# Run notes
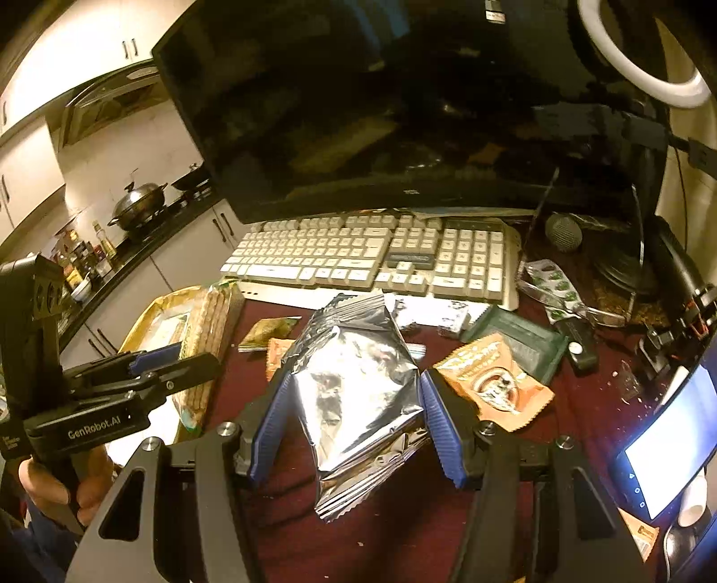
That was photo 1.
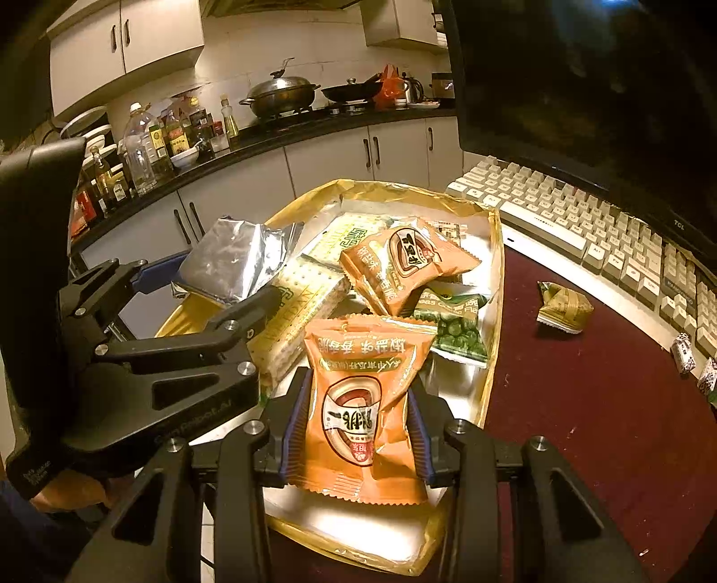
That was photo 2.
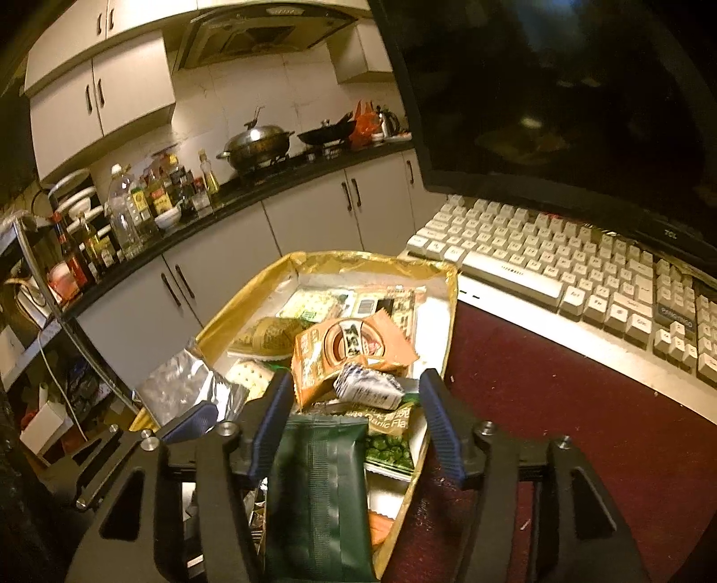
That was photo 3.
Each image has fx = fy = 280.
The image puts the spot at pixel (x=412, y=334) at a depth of 20.9 centimetres.
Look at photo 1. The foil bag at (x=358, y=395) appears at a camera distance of 10.9 centimetres.
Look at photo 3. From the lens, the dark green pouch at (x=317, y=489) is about 10.1 centimetres away.
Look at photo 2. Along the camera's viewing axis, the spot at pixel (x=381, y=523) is 10.1 centimetres out.
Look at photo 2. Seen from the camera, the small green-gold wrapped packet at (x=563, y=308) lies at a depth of 15.6 centimetres.
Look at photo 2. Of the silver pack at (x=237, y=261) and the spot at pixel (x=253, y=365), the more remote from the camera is the silver pack at (x=237, y=261).
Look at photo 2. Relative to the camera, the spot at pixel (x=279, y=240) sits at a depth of 15.7 centimetres.
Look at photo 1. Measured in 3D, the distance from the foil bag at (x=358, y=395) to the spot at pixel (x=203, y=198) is 133.8 centimetres.
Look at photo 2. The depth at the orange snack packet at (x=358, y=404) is 10.4 centimetres.
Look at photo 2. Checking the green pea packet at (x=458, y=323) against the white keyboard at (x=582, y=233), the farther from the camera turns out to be the white keyboard.
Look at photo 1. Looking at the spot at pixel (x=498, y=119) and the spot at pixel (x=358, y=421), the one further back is the spot at pixel (x=498, y=119).
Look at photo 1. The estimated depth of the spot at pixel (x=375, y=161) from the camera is 33.2 centimetres.
